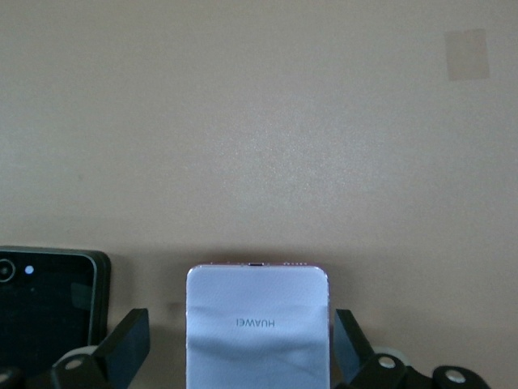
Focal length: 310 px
### How far up or down in the gripper frame must the TCP shift to be aligned with the black phone at pixel (48, 307)? Measure in cm. Just the number. Use signs: + is up.
0.3

### You're trying to reach the black phone at pixel (48, 307). Move left or right?
left

### What's the spacing between the jaw tips and the lilac phone at pixel (257, 324)? Measure in cm. Just the number.
1.7

